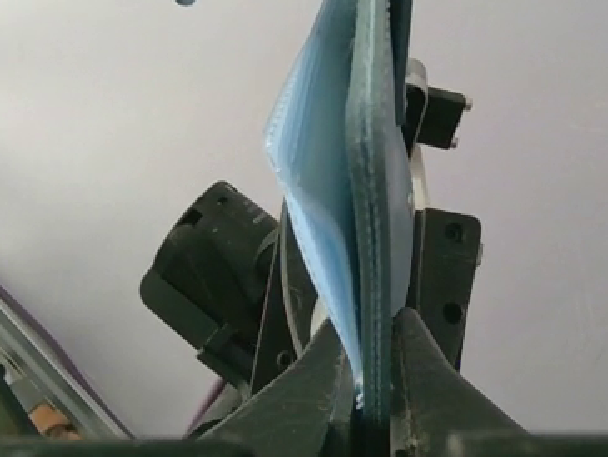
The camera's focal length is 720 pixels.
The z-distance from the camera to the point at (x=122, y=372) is 28.5 inches.
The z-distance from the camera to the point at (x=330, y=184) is 3.9 inches.
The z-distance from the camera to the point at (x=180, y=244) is 13.5 inches.
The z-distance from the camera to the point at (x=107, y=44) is 26.2 inches.
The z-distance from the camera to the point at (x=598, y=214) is 24.1 inches.
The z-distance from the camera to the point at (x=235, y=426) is 3.4 inches.
